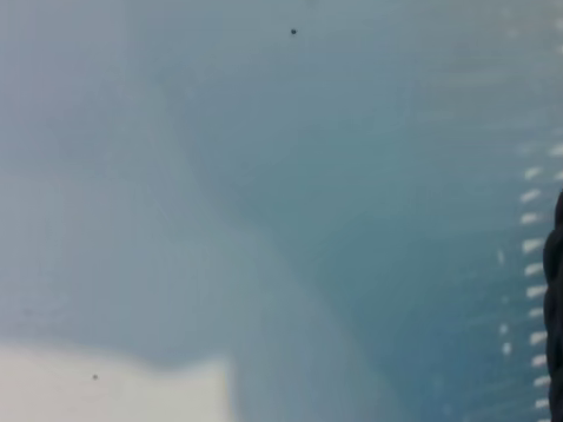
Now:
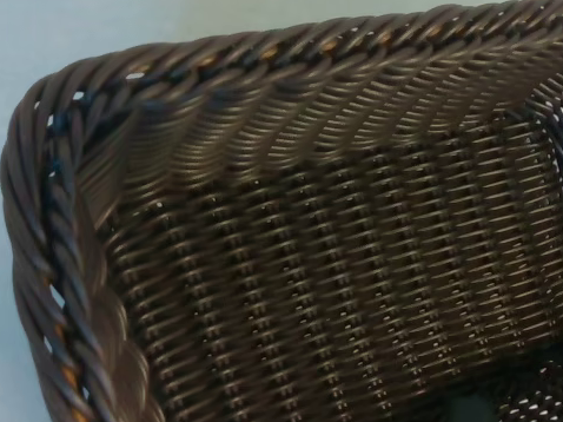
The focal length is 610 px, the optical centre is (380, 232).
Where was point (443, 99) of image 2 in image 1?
out of view
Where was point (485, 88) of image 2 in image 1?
out of view
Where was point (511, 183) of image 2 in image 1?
out of view
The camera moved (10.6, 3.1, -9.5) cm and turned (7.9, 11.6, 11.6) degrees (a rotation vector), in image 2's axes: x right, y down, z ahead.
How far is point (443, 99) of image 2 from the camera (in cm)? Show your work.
Match in image 1: out of view, so can't triangulate
Depth ≈ 30.3 cm
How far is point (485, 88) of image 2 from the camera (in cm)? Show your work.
Match in image 1: out of view, so can't triangulate
Depth ≈ 31.1 cm
